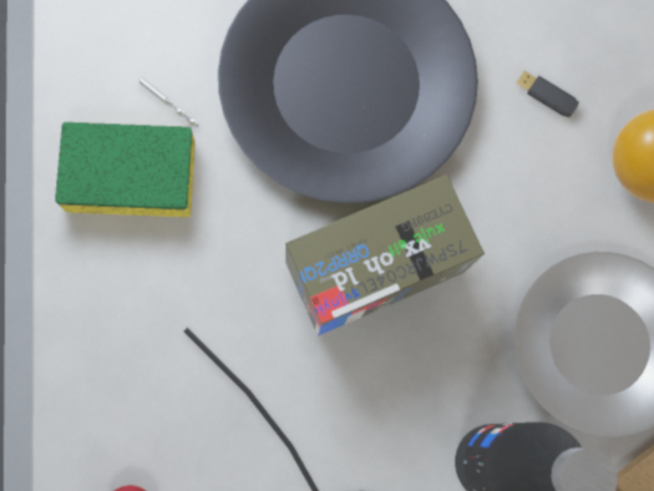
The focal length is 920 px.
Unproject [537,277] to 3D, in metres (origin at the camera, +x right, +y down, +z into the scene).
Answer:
(0.169, 0.025, 0.743)

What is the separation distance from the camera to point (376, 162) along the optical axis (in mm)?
748

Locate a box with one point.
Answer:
(383, 254)

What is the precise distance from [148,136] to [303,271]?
6.86 inches

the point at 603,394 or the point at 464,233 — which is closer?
the point at 464,233

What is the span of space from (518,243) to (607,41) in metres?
0.192

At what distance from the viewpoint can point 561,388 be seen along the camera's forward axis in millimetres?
718

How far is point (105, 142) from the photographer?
71.8cm

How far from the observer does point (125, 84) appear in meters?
0.762

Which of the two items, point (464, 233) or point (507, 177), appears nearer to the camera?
point (464, 233)

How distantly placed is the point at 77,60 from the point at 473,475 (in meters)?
0.458

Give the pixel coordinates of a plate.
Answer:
(348,79)

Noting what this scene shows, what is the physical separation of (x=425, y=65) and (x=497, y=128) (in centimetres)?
8.0

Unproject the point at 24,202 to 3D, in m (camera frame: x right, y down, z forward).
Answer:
(-0.471, -0.067, 1.424)

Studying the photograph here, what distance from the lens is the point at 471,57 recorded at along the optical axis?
0.759 m

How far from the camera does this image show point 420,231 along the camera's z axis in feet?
2.173

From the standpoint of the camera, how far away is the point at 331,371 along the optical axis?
722 millimetres

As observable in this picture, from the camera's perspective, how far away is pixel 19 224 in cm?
141.6
